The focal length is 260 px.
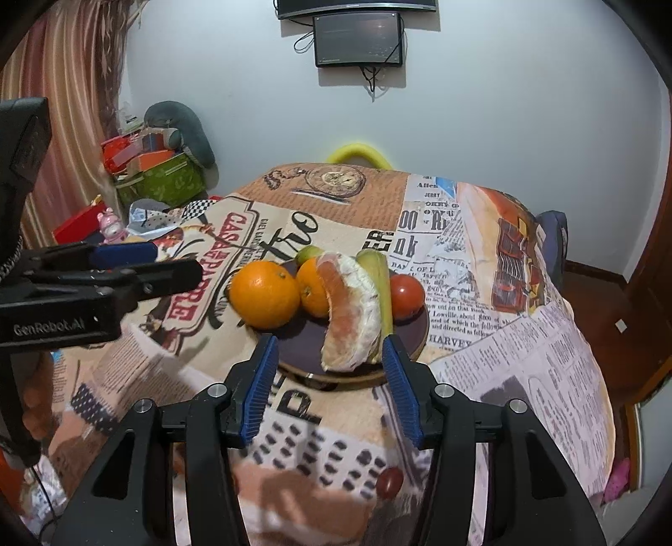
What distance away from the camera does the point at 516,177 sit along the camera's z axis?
0.990 m

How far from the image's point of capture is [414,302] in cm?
24.8

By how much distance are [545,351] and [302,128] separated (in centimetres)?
133.3

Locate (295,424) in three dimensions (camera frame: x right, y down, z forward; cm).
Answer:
(-2.7, 12.1, 19.0)

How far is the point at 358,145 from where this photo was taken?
3.750 feet

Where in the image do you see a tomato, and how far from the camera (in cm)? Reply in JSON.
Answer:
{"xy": [406, 294], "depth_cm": 24.8}

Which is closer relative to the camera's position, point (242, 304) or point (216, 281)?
point (242, 304)

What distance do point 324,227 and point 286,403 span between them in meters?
0.306

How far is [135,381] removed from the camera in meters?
0.206

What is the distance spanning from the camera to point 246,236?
1.379ft

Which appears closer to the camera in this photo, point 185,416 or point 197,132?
point 185,416

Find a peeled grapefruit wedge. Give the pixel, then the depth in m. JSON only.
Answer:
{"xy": [353, 319], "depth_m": 0.195}

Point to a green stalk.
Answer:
(378,282)

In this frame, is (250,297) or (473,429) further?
(250,297)

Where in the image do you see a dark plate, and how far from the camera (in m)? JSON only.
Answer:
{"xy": [303, 345], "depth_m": 0.242}

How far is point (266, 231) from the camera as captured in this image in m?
0.430

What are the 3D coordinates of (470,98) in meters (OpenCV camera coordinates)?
(0.644, -0.817, 0.839)

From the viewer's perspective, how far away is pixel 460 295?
298 millimetres

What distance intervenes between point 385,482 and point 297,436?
0.080 m

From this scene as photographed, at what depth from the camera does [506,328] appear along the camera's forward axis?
242 mm

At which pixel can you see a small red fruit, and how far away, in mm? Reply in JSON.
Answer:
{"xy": [389, 483], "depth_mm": 143}

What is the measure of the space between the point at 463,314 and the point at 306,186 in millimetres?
386
